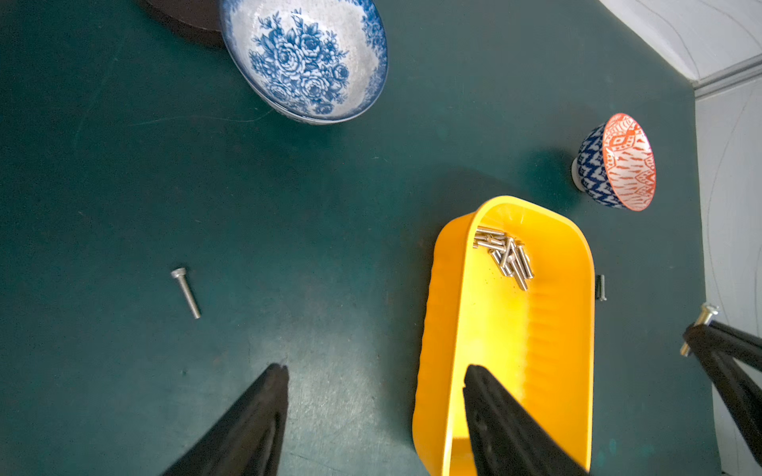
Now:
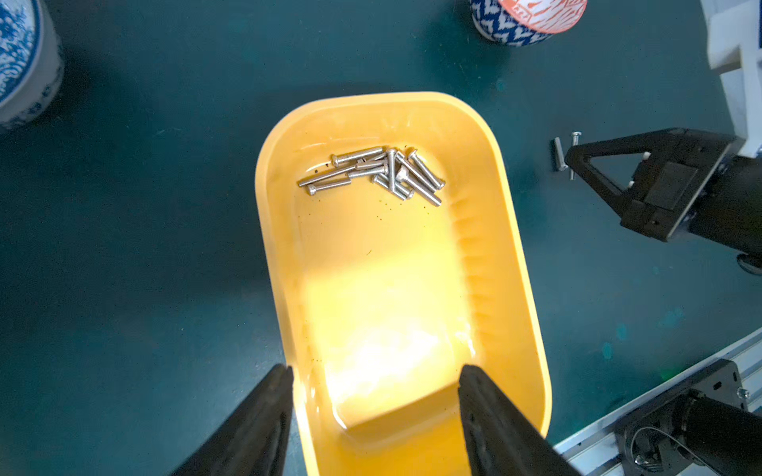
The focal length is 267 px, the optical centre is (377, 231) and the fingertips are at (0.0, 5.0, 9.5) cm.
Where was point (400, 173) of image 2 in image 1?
[510, 256]
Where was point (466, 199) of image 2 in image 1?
[548, 294]
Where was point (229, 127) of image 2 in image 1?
[416, 175]
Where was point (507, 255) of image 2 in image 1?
[577, 346]
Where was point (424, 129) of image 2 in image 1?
[533, 232]
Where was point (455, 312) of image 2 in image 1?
[511, 377]
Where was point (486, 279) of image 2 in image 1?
[548, 359]
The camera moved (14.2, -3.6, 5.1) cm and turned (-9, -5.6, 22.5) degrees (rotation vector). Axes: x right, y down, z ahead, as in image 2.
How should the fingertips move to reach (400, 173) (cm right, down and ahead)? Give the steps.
Match in image 1: (510, 256)
Lens distortion: small
Corrected for the turn = (510, 256) rotated by (9, 5.6, -22.5) degrees = (537, 153)
Parallax in x = 537 - 400 = 137 px
Pixels from centre = 537 - 377 = 160 px
Depth = (focal length × move right - pixels from centre × move ahead) / parallax = (267 × 14.2 - 160 × 5.1) / 137 = (3791.4 - 816) / 137 = 2975.4 / 137 = 21.7 cm
Right of the camera ≈ 1.9 cm
Down from the camera ≈ -4.4 cm
From the fingertips = (right, down, depth) - fingertips = (1.9, -4.4, 21.7) - (0.0, 5.0, 9.5) = (1.9, -9.4, 12.2) cm
Between the fingers? no
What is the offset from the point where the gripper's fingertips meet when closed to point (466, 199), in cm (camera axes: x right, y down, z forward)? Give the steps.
Match in image 1: (548, 294)
Lens distortion: small
Corrected for the turn = (548, 294) rotated by (9, 5.6, -22.5) degrees = (590, 175)
Parallax in x = 590 - 466 = 124 px
Pixels from centre = 590 - 377 = 213 px
Depth = (focal length × move right - pixels from centre × move ahead) / parallax = (267 × 14.2 - 213 × 5.1) / 124 = (3791.4 - 1086.3) / 124 = 2705.1 / 124 = 21.8 cm
Right of the camera ≈ 7.3 cm
Down from the camera ≈ -2.4 cm
From the fingertips = (right, down, depth) - fingertips = (7.3, -2.4, 21.8) - (0.0, 5.0, 9.5) = (7.3, -7.4, 12.3) cm
Between the fingers? no
